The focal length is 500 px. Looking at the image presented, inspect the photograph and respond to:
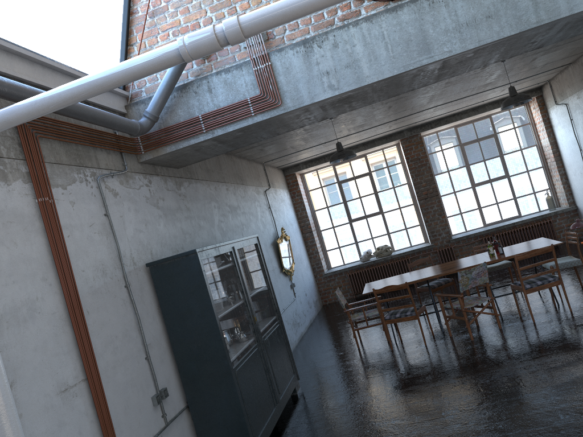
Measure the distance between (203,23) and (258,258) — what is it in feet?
10.5

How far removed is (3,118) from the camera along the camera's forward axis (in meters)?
2.37

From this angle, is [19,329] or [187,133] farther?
[187,133]

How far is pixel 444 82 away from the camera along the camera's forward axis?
859 centimetres

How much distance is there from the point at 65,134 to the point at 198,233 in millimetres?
2635

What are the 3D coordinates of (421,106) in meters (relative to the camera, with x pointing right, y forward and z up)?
(2.66, 10.34, 2.29)

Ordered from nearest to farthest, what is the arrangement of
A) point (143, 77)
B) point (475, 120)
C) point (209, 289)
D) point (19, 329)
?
point (143, 77) < point (19, 329) < point (209, 289) < point (475, 120)

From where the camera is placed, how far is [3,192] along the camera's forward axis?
141 inches

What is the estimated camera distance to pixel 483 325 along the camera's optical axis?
7.69 m

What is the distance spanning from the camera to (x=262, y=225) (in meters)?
10.1

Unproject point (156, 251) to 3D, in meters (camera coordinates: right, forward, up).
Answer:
(-1.47, 5.52, -0.36)

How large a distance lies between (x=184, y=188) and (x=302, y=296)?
18.7ft

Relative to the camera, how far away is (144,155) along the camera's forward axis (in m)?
5.68

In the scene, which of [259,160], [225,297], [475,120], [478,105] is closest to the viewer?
[225,297]

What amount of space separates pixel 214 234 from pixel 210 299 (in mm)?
2449

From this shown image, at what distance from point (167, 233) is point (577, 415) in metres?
4.46

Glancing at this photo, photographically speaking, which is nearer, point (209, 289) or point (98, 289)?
point (98, 289)

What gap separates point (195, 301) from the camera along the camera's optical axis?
16.6 ft

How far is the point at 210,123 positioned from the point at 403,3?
234cm

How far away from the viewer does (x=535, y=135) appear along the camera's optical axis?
1328 cm

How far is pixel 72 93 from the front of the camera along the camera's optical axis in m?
2.30

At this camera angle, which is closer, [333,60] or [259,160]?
[333,60]

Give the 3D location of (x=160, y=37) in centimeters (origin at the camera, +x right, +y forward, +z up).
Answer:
(-148, 571, 205)
